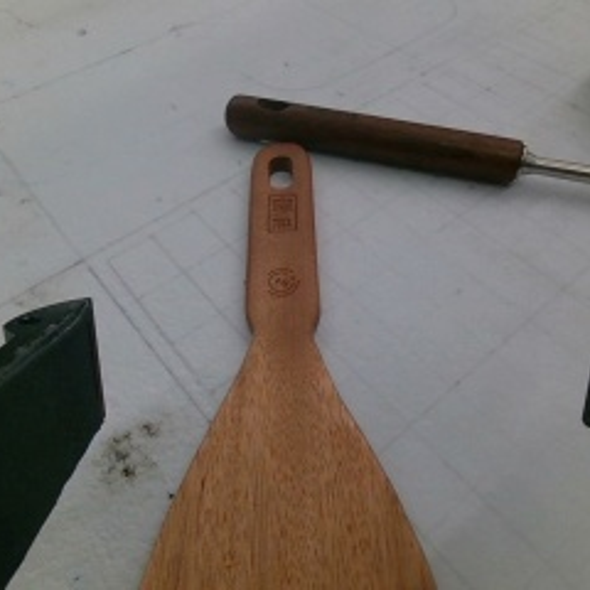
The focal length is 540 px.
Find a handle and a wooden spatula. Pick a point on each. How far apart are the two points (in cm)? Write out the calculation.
Handle: pixel (441, 151), depth ≈ 21.7 cm
Wooden spatula: pixel (283, 517), depth ≈ 13.7 cm
Gap in the image plane ≈ 13.2 cm
Depth gap = 21.7 − 13.7 = 8.0 cm
Total distance = √(gap in the image plane² + depth gap²) = √(13.2² + 8.0²) = 15.4 cm
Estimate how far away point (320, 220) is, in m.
0.210
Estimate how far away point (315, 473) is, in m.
0.144
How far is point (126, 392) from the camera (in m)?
0.167
